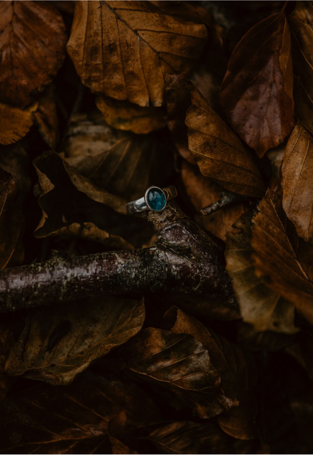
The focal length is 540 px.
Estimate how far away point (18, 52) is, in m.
0.211
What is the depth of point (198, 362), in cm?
19.3
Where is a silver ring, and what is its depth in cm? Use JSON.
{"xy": [152, 200], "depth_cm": 20.7}
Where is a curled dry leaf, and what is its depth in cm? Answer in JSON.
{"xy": [261, 85], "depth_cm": 20.8}
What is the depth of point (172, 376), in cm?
19.4
